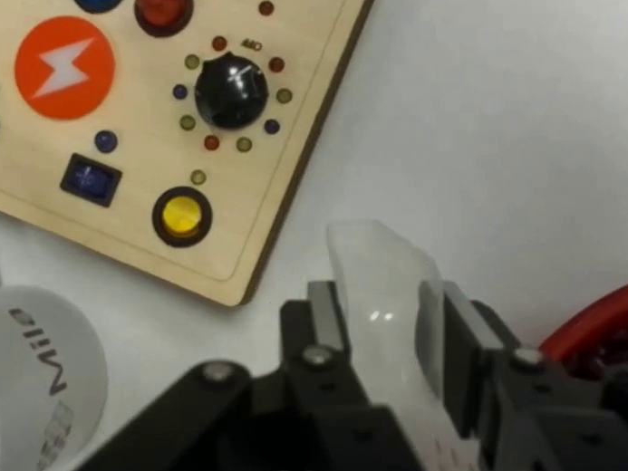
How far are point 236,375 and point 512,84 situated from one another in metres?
0.200

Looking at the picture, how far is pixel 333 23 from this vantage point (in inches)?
9.66

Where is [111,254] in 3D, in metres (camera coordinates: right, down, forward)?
(-0.076, 0.007, 0.244)

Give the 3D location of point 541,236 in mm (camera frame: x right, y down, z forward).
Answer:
(89, 1, 271)

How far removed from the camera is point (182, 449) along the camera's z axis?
0.097 m

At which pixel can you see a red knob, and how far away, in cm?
(163,5), 24.4 cm

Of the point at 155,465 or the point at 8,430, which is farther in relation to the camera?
the point at 8,430

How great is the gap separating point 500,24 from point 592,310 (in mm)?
122

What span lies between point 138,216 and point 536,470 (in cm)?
17.6

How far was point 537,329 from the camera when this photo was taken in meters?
0.270

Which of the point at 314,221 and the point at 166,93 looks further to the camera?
the point at 314,221

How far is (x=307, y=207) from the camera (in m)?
0.276

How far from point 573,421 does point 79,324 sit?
0.212m

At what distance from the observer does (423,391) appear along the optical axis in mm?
158

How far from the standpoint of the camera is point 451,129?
27.4 cm

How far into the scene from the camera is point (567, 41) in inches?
10.79

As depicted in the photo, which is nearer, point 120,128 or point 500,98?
point 120,128

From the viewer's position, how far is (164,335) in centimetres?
27.7
